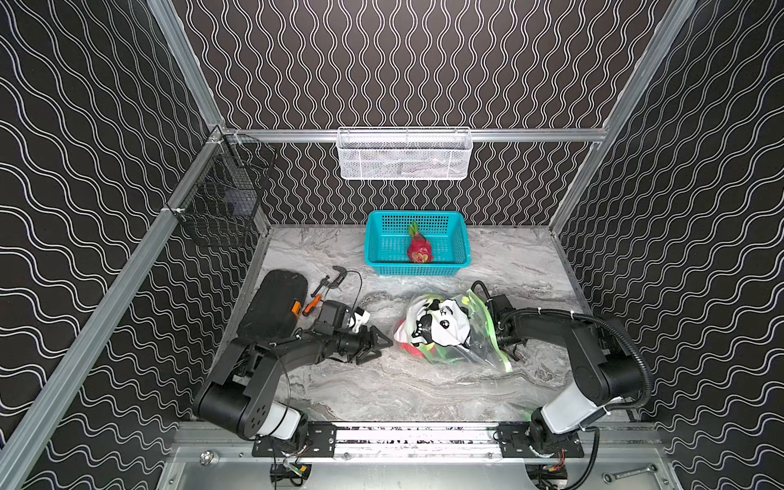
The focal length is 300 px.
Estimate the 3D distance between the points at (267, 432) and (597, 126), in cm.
119.4
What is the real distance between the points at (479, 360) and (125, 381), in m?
0.777
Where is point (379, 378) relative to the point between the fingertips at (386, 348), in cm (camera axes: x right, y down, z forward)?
-2.1, 8.4, -0.5
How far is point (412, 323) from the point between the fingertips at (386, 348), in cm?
10.6
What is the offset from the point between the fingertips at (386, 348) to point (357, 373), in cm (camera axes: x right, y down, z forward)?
-8.4, 7.3, 0.6
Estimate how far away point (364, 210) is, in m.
1.224
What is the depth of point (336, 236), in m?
1.202
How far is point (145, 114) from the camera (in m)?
0.671
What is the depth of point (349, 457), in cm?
74.2
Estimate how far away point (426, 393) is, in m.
0.837
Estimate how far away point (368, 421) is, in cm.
79.8
